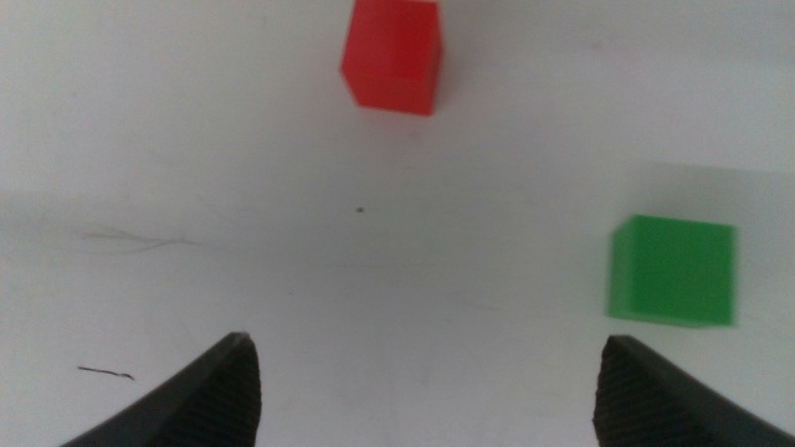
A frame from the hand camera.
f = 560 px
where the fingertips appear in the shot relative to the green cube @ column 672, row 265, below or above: Below.
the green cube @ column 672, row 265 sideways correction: Right: 12.6 centimeters.
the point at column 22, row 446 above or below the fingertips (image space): Below.
